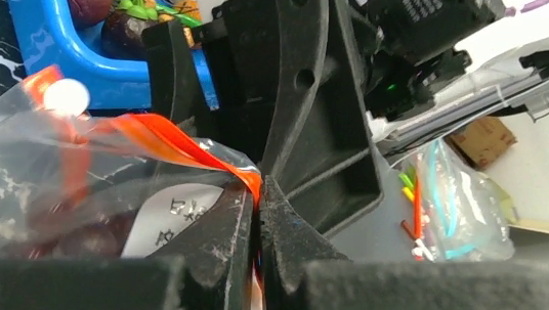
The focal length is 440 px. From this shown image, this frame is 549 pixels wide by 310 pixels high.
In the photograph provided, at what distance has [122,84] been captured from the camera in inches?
14.10

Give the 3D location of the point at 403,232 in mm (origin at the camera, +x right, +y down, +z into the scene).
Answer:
(240, 144, 844)

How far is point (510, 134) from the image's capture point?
2971mm

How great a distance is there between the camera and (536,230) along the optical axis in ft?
7.761

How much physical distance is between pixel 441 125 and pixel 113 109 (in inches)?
25.60

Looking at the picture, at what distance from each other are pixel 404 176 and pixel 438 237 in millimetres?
138

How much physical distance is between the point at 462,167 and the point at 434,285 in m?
1.083

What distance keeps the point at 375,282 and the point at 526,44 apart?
39.7 centimetres

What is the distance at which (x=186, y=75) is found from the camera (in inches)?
8.24

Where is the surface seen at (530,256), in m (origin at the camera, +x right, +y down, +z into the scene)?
(1.393, 0.551, 2.473)

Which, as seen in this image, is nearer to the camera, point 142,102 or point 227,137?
point 227,137

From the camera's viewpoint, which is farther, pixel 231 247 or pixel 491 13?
pixel 491 13

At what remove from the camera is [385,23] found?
238mm

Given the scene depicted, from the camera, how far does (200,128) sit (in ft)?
0.692

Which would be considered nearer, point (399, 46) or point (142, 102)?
point (399, 46)

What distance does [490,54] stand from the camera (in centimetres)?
34.8

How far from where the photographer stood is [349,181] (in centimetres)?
19.3

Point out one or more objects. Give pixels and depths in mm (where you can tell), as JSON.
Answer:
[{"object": "white slider", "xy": [66, 95]}, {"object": "red-orange zipper", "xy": [163, 139], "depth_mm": 129}]
